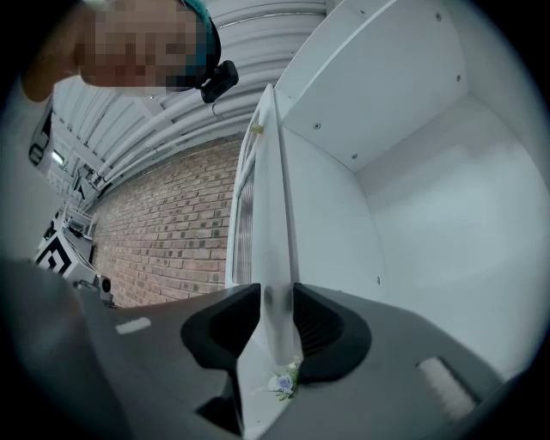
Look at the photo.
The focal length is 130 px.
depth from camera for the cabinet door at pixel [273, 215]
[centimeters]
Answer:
12.5 cm
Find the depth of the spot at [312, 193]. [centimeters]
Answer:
15.3 cm
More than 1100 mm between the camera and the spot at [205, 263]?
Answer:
no
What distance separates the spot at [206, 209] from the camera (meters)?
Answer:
0.752 m
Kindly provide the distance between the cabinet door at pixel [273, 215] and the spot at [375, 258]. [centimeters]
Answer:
19.9 cm
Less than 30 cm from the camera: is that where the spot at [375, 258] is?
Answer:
yes
